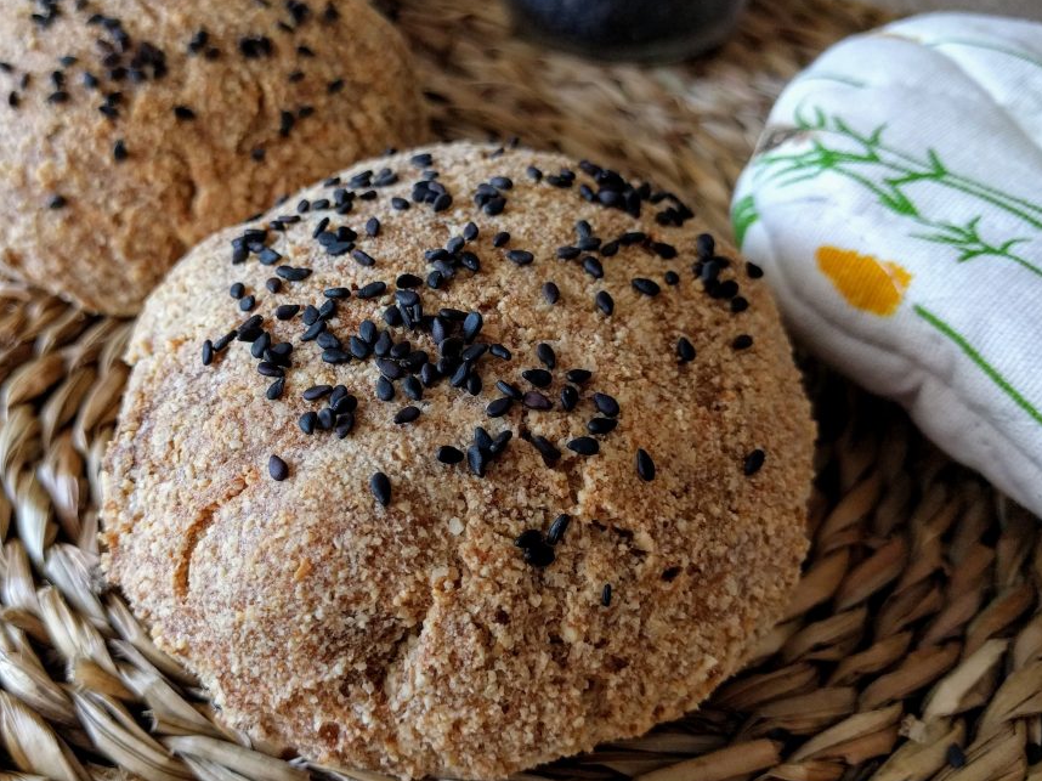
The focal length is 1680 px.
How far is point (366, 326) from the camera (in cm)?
23.9
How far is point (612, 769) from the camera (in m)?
0.243
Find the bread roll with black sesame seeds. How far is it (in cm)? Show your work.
Pixel: (479, 497)
Opposite edges: (103, 514), (808, 423)
Apparent span = sqrt((808 - 103)^2 + (514 - 423)^2) = 711 px
True span ≈ 9.8 cm
Depth = focal length * true span / apparent span = 1680 * 9.8 / 711 = 23.2 cm
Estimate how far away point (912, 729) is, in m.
0.248
